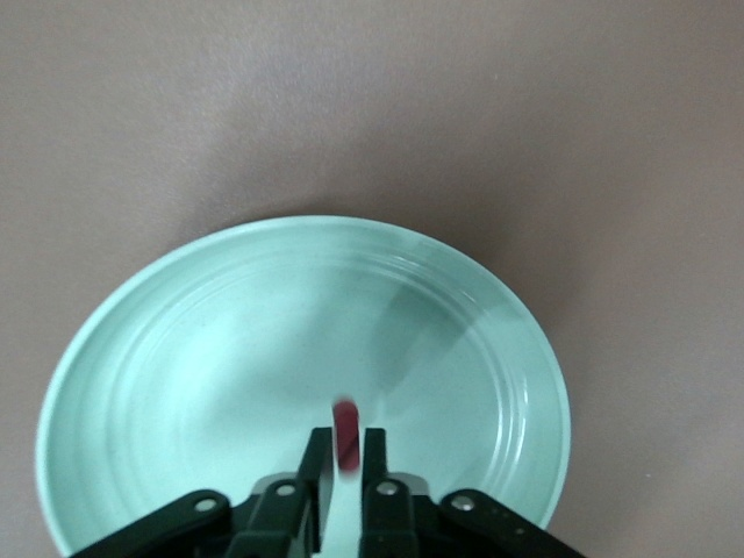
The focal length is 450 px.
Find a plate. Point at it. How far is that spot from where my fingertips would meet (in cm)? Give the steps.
Where the fingertips would meet: at (347, 454), depth ≈ 16.4 cm
Plate: at (200, 377), depth ≈ 17.4 cm
Forward = object depth − fingertip depth = 17.4 − 16.4 = 1.0 cm
Right of the fingertips ≈ -5.7 cm
Down from the fingertips ≈ -2.6 cm
Total distance = √(forward² + right² + down²) = √(1.0² + (-5.7)² + (-2.6)²) = 6.3 cm
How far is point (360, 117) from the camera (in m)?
0.164
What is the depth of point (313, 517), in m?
0.126
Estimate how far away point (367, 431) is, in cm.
15.8
